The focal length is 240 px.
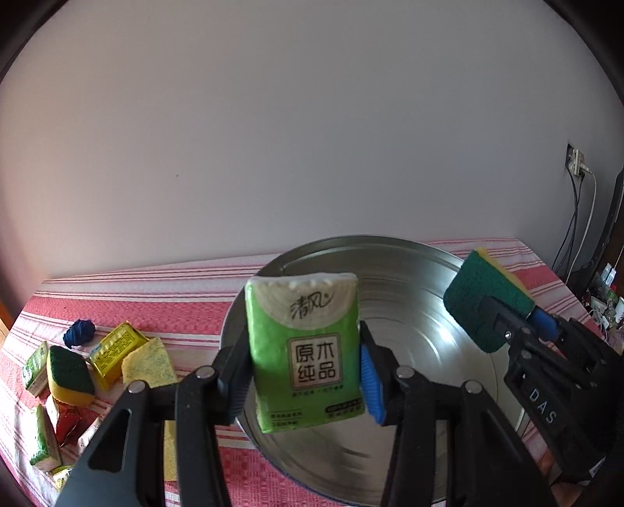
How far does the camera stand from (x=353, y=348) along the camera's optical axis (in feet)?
0.29

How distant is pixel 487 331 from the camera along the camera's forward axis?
11.4 cm

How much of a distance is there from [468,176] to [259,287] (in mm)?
398

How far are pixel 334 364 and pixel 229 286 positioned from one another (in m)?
0.23

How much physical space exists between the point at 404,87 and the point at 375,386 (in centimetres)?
33.1

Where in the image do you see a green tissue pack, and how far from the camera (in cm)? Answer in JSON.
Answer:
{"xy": [306, 351], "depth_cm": 8.2}

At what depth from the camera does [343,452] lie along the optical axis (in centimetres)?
13.4

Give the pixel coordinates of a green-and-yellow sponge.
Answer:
(68, 374)

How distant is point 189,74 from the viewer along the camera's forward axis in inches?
7.61

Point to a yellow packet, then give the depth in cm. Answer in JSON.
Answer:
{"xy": [113, 347], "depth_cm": 17.8}

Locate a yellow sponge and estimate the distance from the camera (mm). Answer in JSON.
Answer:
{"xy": [148, 365], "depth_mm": 167}

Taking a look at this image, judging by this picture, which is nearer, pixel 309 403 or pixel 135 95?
pixel 309 403

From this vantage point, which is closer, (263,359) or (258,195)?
(263,359)

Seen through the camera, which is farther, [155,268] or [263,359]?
[155,268]

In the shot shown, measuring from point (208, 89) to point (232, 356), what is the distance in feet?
0.95

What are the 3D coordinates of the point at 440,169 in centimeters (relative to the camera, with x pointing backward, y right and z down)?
(-30.1, 20.5, -14.6)

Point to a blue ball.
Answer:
(78, 334)

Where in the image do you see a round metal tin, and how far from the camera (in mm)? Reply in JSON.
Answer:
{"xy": [410, 273], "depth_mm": 268}

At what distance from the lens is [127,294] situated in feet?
0.90

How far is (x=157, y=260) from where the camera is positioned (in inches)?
13.26

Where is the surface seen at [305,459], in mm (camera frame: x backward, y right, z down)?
(-127, 0, 135)

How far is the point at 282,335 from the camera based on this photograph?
0.08 meters

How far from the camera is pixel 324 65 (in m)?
0.21
